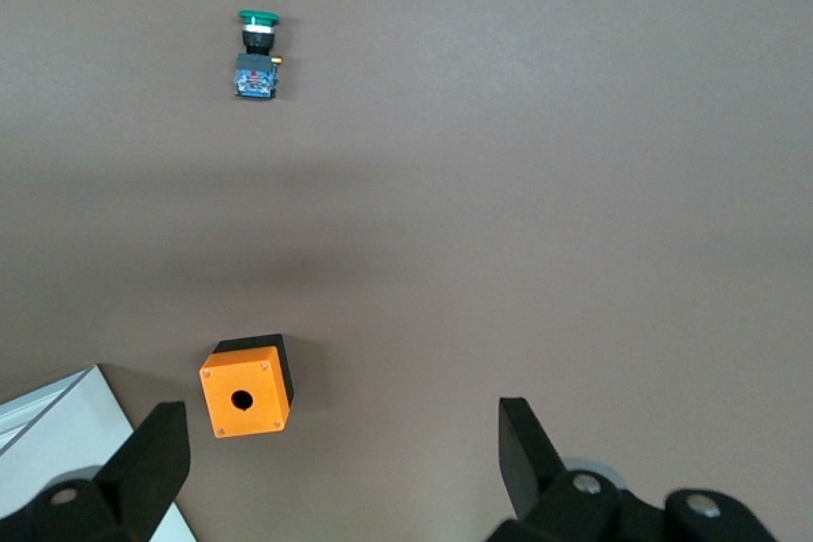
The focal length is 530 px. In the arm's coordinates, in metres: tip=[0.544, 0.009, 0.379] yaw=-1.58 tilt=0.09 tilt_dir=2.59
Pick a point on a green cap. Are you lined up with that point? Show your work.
Green cap: at (256, 17)
Spot straight below the gripper: (382, 202)
Gap right in the image ≈ -0.112 m
Gap up in the image ≈ 0.178 m
Image right, in the arm's axes = (cos(yaw), sin(yaw)) = (cos(-1.58), sin(-1.58)) = (-0.009, -1.000)
Image up, in the arm's axes = (-sin(yaw), cos(yaw)) = (1.000, -0.009)
Move = gap right × image right + gap up × image up = -0.112 × (-0.009, -1.000) + 0.178 × (1.000, -0.009) = (0.179, 0.110) m
Target = tip + move = (0.544, 0.009) + (0.179, 0.110) = (0.723, 0.119) m
Distance to move = √(0.179² + 0.110²) = 0.210 m
Lined up (within 0.02 m)? 0.210 ≥ 0.02, so no
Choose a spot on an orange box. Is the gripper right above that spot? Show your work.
Orange box: at (243, 377)
Spot straight below the gripper: (382, 202)
Gap right in the image ≈ -0.136 m
Gap up in the image ≈ -0.162 m
Image right, in the arm's axes = (cos(yaw), sin(yaw)) = (cos(-1.58), sin(-1.58)) = (-0.009, -1.000)
Image up, in the arm's axes = (-sin(yaw), cos(yaw)) = (1.000, -0.009)
Move = gap right × image right + gap up × image up = -0.136 × (-0.009, -1.000) + (-0.162) × (1.000, -0.009) = (-0.161, 0.137) m
Target = tip + move = (0.544, 0.009) + (-0.161, 0.137) = (0.383, 0.146) m
Distance to move = √((-0.161)² + 0.137²) = 0.211 m
Lined up (within 0.02 m)? 0.211 ≥ 0.02, so no
